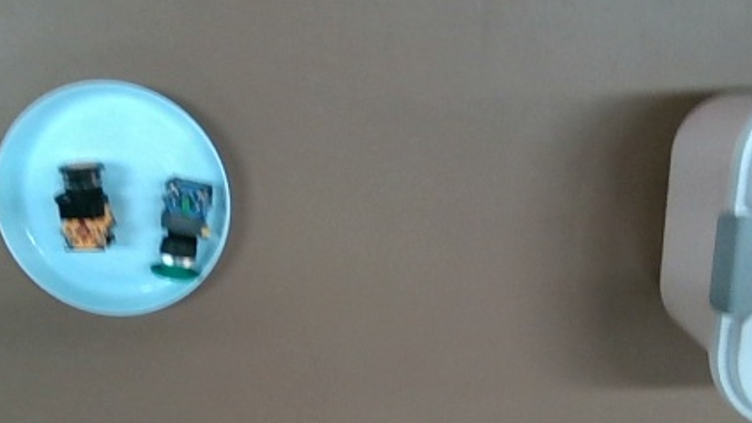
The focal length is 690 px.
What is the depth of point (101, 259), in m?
0.566
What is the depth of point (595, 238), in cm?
56.8
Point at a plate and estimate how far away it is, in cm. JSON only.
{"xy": [121, 124], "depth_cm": 53.8}
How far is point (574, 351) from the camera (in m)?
0.593
